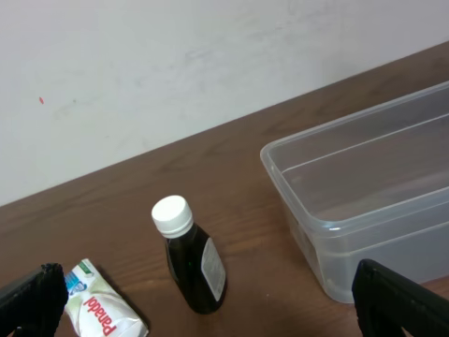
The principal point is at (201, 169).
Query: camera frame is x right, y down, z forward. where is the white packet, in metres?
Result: -0.092, 0.132, 0.276
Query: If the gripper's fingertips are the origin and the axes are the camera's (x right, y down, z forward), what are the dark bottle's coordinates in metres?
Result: -0.005, 0.043, 0.155
